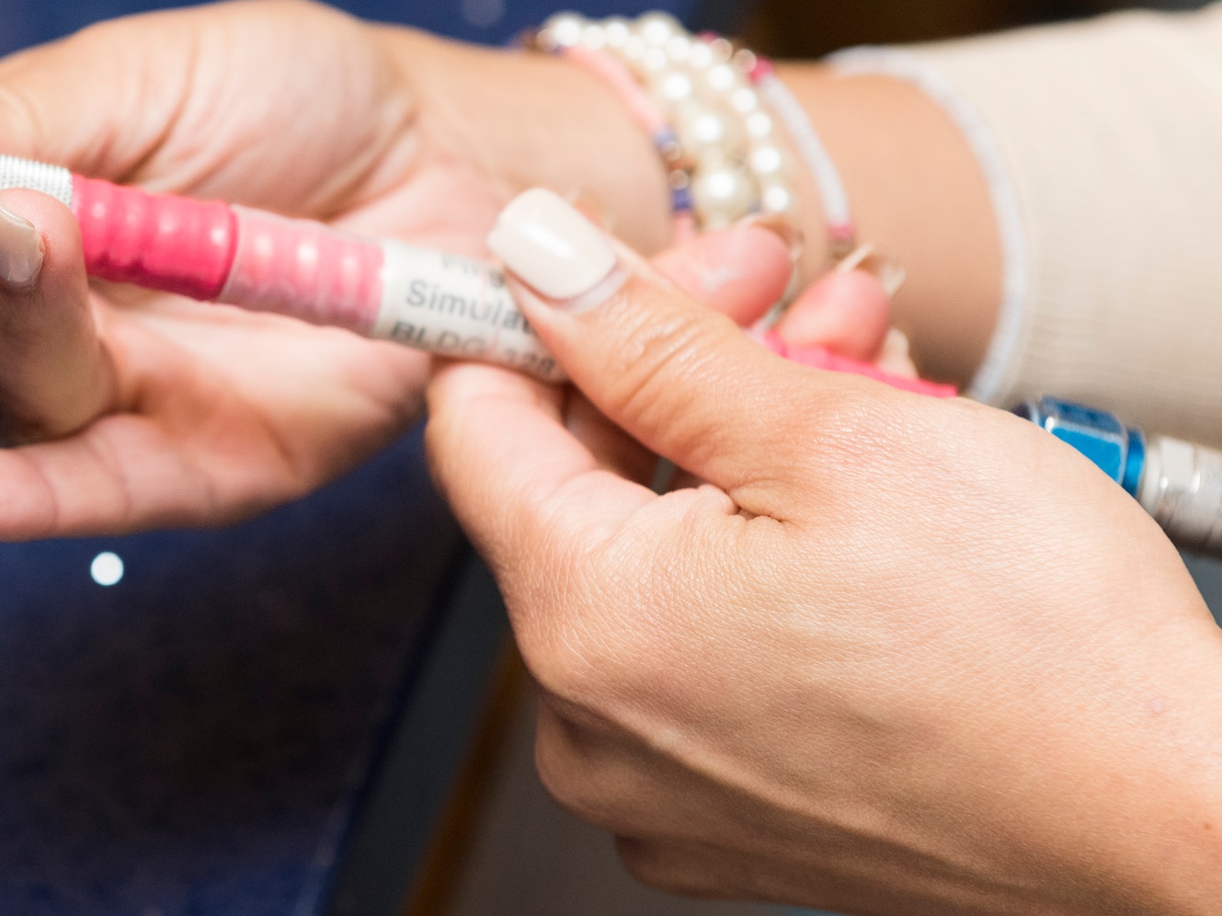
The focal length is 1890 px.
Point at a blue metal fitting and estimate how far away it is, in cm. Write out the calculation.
Position in the image: (1090, 437)
Edge pixels: (1017, 404), (1142, 468)
Size in the image = √((1142 - 1017)² + (468 - 404)²) = 140 px
Physical size ≈ 2.3 cm
Distance from the camera = focal length × physical size / size in the image = 1890 × 2.3 / 140 = 31.1 cm
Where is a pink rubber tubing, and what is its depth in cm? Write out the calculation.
Position in the image: (285, 264)
Edge pixels: (79, 227), (954, 389)
Size in the image = √((954 - 79)² + (389 - 227)²) = 890 px
Physical size ≈ 15.0 cm
Distance from the camera = focal length × physical size / size in the image = 1890 × 15.0 / 890 = 31.9 cm
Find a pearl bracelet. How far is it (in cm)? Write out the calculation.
Position in the image: (708, 122)
Edge pixels: (553, 16), (855, 244)
Size in the image = √((855 - 553)² + (244 - 16)²) = 378 px
Physical size ≈ 8.4 cm
Distance from the camera = focal length × physical size / size in the image = 1890 × 8.4 / 378 = 42.0 cm
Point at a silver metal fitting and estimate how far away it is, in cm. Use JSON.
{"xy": [1201, 496], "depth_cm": 31.3}
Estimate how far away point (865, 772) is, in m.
0.293
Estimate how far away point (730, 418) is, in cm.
30.8
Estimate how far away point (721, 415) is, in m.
0.309
